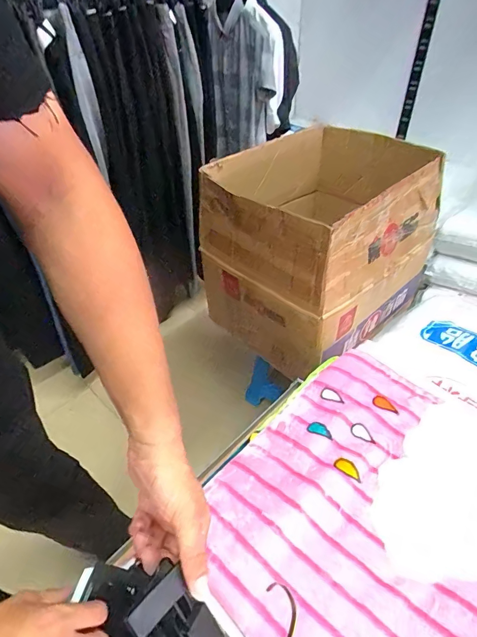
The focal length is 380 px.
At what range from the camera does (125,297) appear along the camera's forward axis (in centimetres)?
32.8

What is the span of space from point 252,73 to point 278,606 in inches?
66.36

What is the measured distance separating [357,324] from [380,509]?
44.3 centimetres

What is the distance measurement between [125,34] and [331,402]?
1.151 meters

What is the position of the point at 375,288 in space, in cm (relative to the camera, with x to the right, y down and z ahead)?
(32.2, -7.1, 88.8)

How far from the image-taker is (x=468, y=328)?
0.976m

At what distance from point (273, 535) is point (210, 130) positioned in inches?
57.63

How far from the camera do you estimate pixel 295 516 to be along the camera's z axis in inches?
22.02

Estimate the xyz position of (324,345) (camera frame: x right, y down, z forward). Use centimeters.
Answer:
(18.9, 6.0, 82.7)

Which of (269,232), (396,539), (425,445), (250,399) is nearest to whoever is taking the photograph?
(396,539)

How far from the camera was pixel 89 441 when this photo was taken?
5.023ft

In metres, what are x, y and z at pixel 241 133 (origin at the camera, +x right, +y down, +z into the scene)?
(0.013, -0.841, 1.720)

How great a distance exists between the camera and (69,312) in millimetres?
342

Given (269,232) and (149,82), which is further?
(149,82)

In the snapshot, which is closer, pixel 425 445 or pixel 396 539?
pixel 396 539

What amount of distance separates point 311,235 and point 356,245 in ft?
0.369

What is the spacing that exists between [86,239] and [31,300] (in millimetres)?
1123

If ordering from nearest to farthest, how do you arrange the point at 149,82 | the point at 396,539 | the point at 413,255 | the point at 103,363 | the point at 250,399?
the point at 103,363, the point at 396,539, the point at 413,255, the point at 149,82, the point at 250,399

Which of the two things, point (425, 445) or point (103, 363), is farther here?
point (425, 445)

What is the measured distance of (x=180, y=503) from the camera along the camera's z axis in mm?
320

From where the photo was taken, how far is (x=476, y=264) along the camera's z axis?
61.24 inches

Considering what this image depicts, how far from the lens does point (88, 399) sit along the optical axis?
5.095 feet

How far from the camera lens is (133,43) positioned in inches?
43.14
